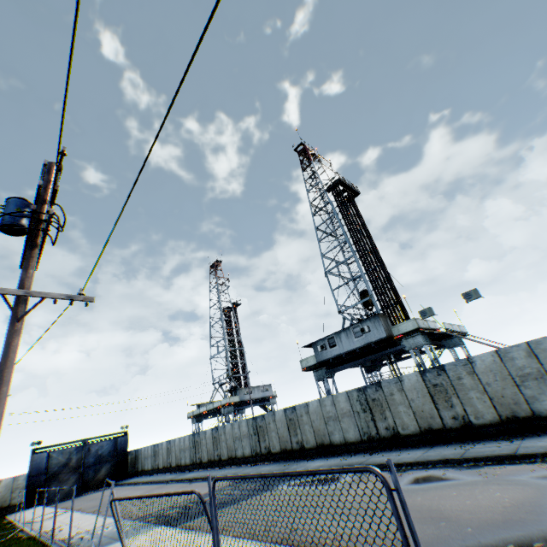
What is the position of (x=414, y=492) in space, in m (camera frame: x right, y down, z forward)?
(4.61, 7.15, 8.91)

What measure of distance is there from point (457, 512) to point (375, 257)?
27.3 meters

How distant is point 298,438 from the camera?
65.5 feet

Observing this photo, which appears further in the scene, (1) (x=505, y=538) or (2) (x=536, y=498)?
(2) (x=536, y=498)

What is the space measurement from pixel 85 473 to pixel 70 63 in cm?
4950

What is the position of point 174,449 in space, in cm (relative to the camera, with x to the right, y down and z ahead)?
(-1174, 2099, 3253)

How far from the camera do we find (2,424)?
4.44 metres

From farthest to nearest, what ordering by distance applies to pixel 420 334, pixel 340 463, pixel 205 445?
pixel 205 445 > pixel 420 334 > pixel 340 463

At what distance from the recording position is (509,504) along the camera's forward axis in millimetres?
6723

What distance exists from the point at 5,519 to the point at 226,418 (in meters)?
24.5

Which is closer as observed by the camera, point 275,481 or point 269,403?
point 275,481

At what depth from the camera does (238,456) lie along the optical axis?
79.6 feet

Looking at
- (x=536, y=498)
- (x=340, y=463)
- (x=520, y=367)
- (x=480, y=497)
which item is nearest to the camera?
(x=536, y=498)

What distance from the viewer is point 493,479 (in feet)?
27.6

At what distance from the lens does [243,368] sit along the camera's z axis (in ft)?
167

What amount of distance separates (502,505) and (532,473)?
2.55 metres

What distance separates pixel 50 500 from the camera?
109 ft

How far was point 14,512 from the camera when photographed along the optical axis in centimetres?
3084

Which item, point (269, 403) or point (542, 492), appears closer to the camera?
point (542, 492)

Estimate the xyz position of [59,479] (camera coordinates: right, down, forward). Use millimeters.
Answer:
(-27007, 25929, 34500)

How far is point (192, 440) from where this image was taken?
30.1 meters

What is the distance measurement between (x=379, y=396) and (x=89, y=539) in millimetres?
15681

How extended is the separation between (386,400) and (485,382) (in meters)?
5.11
